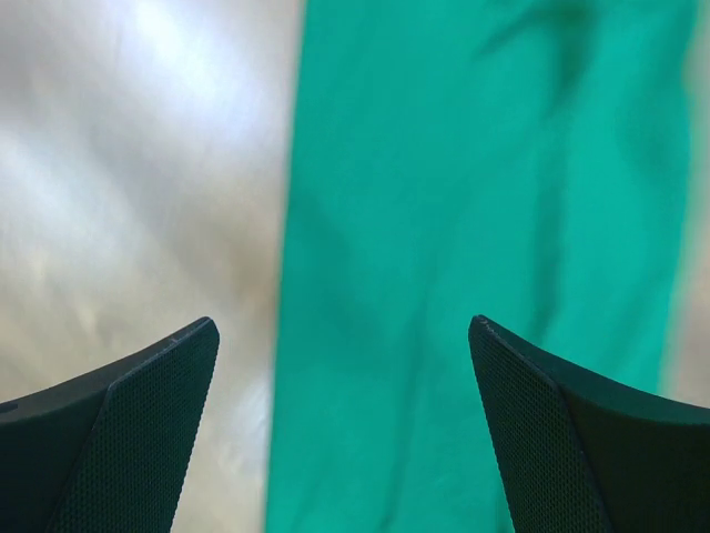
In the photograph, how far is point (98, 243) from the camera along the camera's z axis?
24.7cm

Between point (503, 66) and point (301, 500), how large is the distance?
0.307 m

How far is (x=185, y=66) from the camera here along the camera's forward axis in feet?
0.816

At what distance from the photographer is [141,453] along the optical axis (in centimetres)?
9.8

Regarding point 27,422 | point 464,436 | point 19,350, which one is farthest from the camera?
point 464,436

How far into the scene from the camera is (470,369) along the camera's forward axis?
294 millimetres

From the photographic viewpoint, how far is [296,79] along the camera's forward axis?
0.260 metres

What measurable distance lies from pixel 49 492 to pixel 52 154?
23.1 cm

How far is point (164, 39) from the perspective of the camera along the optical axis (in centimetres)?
24.6

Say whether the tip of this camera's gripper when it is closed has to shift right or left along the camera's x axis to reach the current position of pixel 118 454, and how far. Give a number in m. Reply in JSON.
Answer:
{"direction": "left", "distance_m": 0.043}

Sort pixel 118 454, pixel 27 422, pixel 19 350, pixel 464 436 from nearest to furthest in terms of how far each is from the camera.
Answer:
pixel 27 422, pixel 118 454, pixel 19 350, pixel 464 436

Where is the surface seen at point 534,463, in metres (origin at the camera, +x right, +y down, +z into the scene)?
(0.039, 0.043, 0.095)

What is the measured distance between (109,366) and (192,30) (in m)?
0.220

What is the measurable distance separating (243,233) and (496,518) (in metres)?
0.262

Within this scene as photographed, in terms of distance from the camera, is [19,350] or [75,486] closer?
[75,486]

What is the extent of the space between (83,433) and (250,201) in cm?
19.7

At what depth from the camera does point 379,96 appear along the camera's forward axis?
0.263 metres

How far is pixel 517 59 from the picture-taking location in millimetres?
278

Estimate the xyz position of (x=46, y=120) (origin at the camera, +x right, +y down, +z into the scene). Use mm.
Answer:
(-173, -82, 238)

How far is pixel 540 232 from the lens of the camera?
29.0cm

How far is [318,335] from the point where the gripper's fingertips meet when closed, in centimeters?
12.6

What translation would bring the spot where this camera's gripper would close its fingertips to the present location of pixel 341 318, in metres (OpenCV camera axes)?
(-0.005, 0.011, 0.124)

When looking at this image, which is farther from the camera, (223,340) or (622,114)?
(622,114)

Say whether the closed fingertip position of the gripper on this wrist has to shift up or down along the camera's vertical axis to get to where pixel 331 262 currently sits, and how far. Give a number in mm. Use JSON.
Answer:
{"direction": "up", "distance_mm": 23}

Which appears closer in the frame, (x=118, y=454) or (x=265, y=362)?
(x=118, y=454)

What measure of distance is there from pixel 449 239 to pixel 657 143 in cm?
17.1

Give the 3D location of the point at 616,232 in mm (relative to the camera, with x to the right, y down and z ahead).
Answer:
(181, -25, 303)
